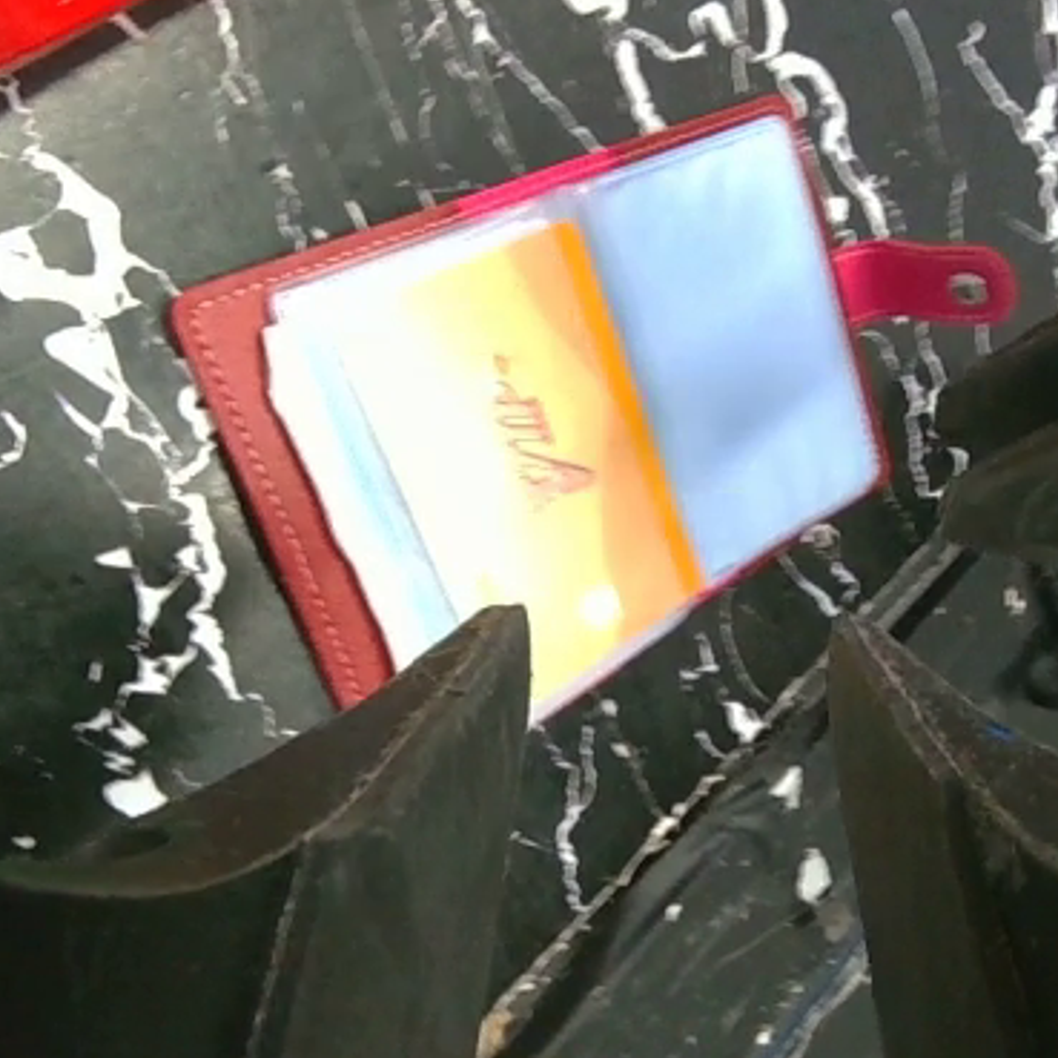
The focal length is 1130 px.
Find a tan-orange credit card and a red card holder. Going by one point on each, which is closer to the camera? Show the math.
Tan-orange credit card: pixel (517, 442), depth ~ 22.0 cm
Red card holder: pixel (961, 285), depth ~ 27.8 cm
Comparison: 22.0 < 27.8
Closer: tan-orange credit card
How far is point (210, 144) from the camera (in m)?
0.19
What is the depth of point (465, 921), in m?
0.10
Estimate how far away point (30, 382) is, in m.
0.17
